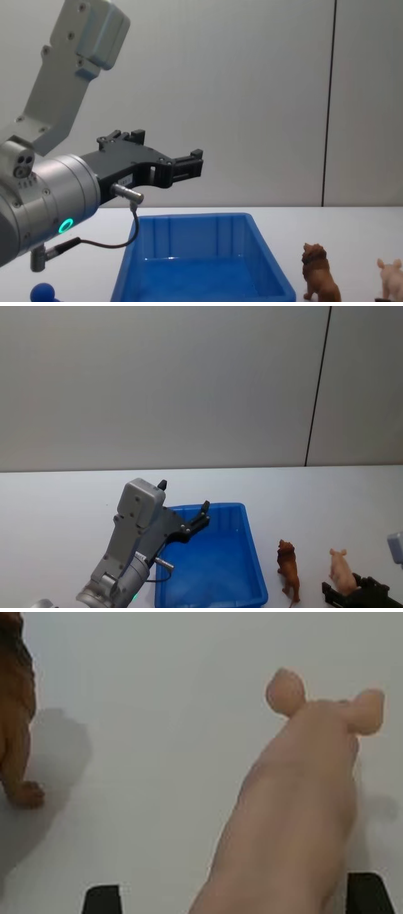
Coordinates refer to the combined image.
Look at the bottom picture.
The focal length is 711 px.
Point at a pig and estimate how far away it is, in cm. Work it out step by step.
Location: (290, 814)
Opposite edges: (218, 843), (343, 875)
Apparent size = √((343 − 218)² + (875 − 843)²) = 129 px
Actual size ≈ 3.0 cm
Distance = focal length × actual size / apparent size = 711 × 3.0 / 129 = 16.5 cm
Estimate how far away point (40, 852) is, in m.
0.21
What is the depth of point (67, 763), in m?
0.23
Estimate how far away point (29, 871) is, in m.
0.21
